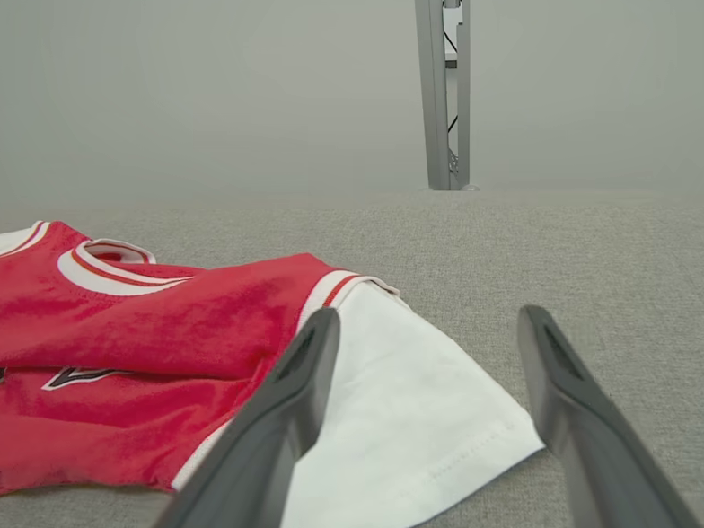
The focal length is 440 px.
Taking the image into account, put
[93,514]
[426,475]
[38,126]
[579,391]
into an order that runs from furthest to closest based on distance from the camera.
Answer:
1. [38,126]
2. [93,514]
3. [426,475]
4. [579,391]

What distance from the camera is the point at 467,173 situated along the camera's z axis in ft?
2.298

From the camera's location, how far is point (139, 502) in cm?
18.3

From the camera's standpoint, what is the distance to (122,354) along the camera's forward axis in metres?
0.224

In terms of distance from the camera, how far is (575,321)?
22.4 cm

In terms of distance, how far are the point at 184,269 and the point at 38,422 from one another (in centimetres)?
10.3

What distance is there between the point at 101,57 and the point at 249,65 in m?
0.234

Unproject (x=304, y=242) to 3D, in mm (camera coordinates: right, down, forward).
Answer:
(-34, -15, 339)

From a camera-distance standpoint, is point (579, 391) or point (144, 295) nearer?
point (579, 391)

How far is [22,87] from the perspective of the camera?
80.0 cm

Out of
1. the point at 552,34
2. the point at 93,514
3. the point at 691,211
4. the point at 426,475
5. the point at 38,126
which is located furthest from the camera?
the point at 38,126

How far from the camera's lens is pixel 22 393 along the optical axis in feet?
0.761

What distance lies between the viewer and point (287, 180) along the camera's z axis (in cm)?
77.4

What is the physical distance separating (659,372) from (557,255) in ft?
0.358

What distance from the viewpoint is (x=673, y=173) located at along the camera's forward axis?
598mm

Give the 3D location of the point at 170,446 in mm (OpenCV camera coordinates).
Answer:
(-73, 75, 191)

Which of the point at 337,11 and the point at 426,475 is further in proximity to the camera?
the point at 337,11

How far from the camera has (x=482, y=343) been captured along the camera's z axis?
21.9 centimetres

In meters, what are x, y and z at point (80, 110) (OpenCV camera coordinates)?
(-0.436, -0.249, 0.795)

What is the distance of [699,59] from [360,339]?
2.040 ft

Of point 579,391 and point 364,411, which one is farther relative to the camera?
point 364,411

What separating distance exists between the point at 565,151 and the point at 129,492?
0.658m

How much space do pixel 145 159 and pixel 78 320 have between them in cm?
64.1
